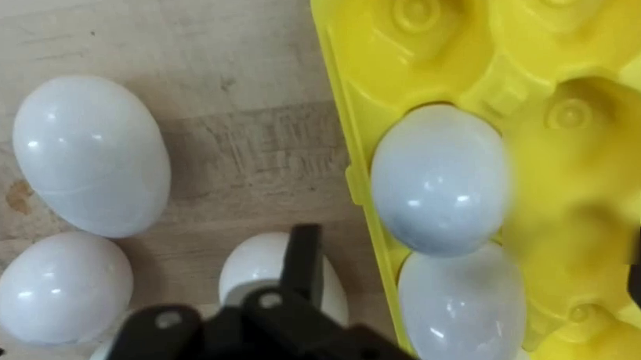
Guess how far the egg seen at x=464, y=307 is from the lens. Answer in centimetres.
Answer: 18.2
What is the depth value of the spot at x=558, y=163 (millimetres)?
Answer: 202
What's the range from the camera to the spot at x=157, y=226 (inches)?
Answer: 10.0
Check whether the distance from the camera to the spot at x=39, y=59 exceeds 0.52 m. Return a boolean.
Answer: False
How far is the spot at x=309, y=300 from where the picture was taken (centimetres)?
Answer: 12.7
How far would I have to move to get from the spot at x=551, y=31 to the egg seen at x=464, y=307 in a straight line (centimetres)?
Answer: 9.4
